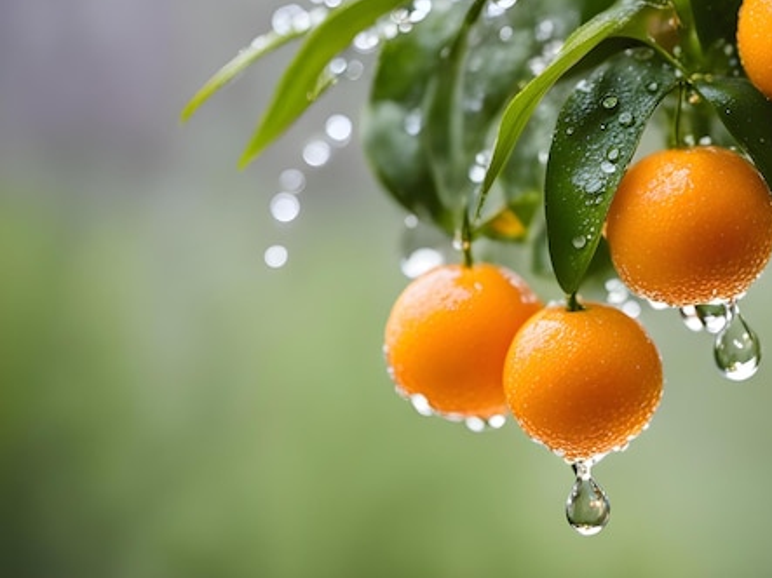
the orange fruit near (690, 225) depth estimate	0.315 m
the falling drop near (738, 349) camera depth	0.359 m
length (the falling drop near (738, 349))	0.015 m
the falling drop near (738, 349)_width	0.009 m
